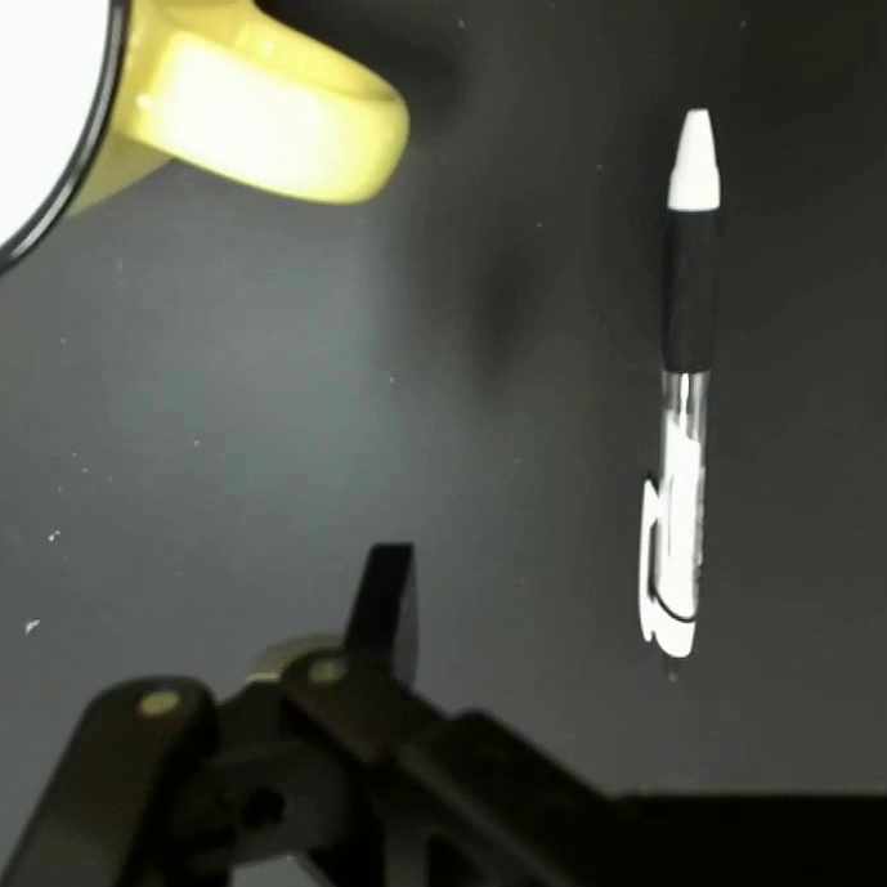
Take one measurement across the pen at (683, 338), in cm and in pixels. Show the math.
Physical size ≈ 13.0 cm
Edge pixels: (665, 652), (697, 110)
Size in pixels = sqrt((697 - 665)^2 + (652 - 110)^2) = 543 px
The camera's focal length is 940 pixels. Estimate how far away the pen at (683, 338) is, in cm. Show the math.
Depth = focal length * physical size / size in pixels = 940 * 13.0 / 543 = 22.5 cm
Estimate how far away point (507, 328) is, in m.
0.213
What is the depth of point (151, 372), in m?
0.218
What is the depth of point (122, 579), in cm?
24.2
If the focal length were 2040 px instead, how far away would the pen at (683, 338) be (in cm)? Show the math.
Depth = focal length * physical size / size in pixels = 2040 * 13.0 / 543 = 48.8 cm
